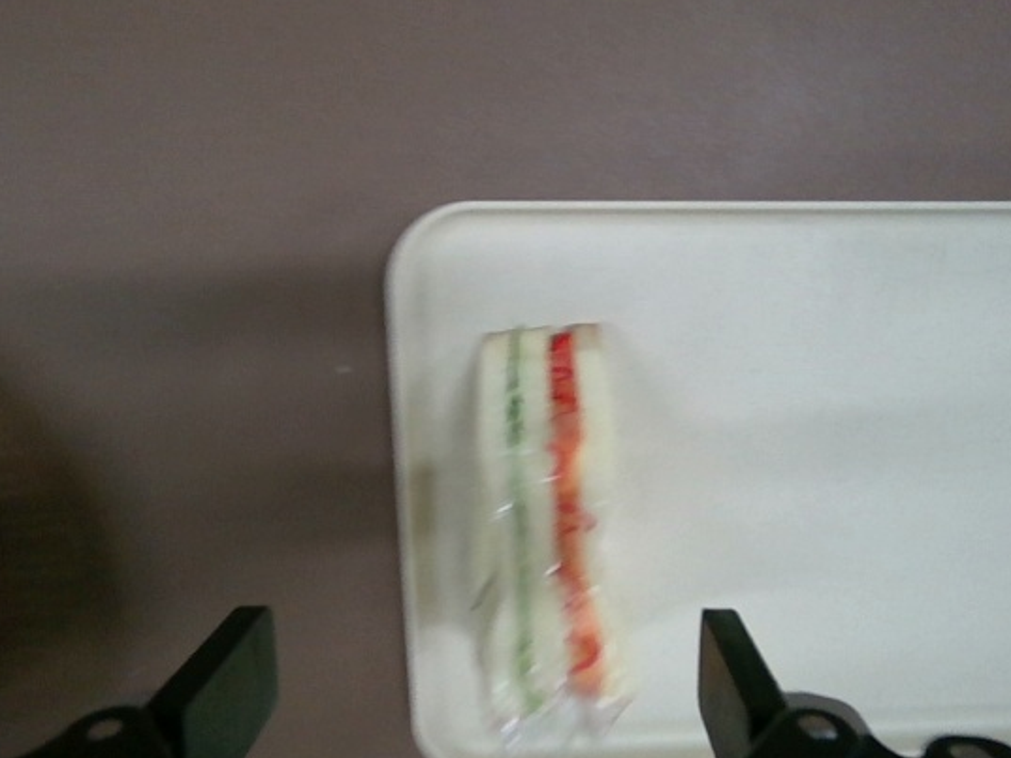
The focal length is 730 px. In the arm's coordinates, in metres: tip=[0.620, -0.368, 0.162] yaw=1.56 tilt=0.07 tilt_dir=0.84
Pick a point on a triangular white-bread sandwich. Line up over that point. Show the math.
Triangular white-bread sandwich: pixel (545, 617)
Spot straight below the gripper: (497, 438)
Error right in the picture ≈ 0.018 m
Error up in the picture ≈ -0.080 m
Picture right, in the arm's axes = (cos(yaw), sin(yaw)) = (cos(1.56), sin(1.56)) = (0.011, 1.000)
Picture up, in the arm's axes = (-sin(yaw), cos(yaw)) = (-1.000, 0.011)
Move = error right × picture right + error up × picture up = 0.018 × (0.011, 1.000) + (-0.080) × (-1.000, 0.011) = (0.080, 0.017) m
New position = tip + move = (0.620, -0.368) + (0.080, 0.017) = (0.700, -0.351) m
Distance to move = √(0.080² + 0.017²) = 0.082 m
Lined up before moving (within 0.02 m)? 0.082 ≥ 0.02, so no
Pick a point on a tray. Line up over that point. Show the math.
Tray: pixel (883, 401)
Spot straight below the gripper: (497, 438)
Error right in the picture ≈ 0.172 m
Error up in the picture ≈ 0.007 m
Picture right, in the arm's axes = (cos(yaw), sin(yaw)) = (cos(1.56), sin(1.56)) = (0.011, 1.000)
Picture up, in the arm's axes = (-sin(yaw), cos(yaw)) = (-1.000, 0.011)
Move = error right × picture right + error up × picture up = 0.172 × (0.011, 1.000) + 0.007 × (-1.000, 0.011) = (-0.005, 0.172) m
New position = tip + move = (0.620, -0.368) + (-0.005, 0.172) = (0.615, -0.196) m
Distance to move = √((-0.005)² + 0.172²) = 0.172 m
Lined up before moving (within 0.02 m)? 0.172 ≥ 0.02, so no
